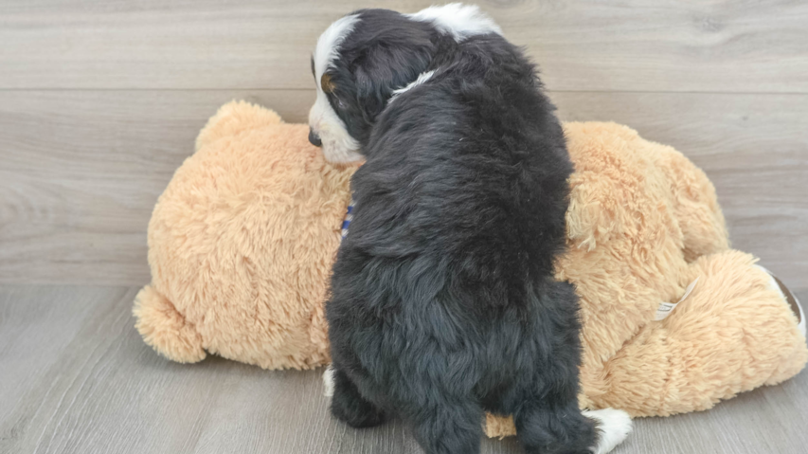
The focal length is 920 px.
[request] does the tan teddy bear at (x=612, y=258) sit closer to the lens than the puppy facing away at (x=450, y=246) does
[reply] No
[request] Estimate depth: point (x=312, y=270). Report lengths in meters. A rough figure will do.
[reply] 0.71 meters
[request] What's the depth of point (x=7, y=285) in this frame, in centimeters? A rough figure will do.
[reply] 88 centimeters
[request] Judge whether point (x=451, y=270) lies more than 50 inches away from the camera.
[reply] No
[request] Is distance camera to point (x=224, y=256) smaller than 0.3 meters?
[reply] No
